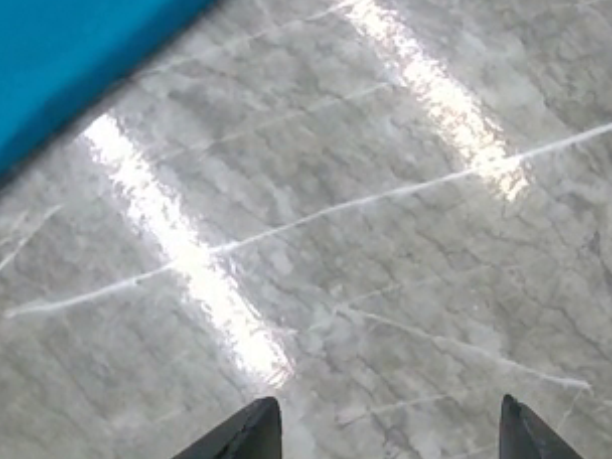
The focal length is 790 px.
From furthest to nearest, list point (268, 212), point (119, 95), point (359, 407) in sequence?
point (119, 95) → point (268, 212) → point (359, 407)

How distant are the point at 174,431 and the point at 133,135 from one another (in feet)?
0.377

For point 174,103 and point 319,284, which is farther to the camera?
point 174,103

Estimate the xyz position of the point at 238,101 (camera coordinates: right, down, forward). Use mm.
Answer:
(-24, -47, 313)

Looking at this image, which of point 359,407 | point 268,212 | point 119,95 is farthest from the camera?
point 119,95

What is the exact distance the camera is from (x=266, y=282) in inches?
11.72

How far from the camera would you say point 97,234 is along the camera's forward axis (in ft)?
1.056

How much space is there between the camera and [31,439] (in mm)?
316

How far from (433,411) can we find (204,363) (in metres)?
0.088

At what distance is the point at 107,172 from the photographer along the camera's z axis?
325 millimetres

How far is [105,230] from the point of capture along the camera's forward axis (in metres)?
0.321

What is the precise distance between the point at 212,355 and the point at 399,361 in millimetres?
71

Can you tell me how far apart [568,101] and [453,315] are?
85mm

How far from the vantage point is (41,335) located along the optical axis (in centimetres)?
32.2

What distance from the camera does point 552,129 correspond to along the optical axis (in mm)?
275

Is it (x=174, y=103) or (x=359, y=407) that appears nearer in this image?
(x=359, y=407)

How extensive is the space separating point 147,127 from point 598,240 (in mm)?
176

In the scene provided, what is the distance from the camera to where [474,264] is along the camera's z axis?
276 mm

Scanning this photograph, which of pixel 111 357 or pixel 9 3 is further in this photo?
pixel 9 3

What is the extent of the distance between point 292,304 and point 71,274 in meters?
0.091

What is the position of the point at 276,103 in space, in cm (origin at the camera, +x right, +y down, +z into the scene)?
(-1.0, -4.6, 30.8)

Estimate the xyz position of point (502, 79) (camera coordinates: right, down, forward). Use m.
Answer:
(0.070, -0.053, 0.284)

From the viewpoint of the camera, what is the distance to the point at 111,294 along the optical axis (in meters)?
0.316
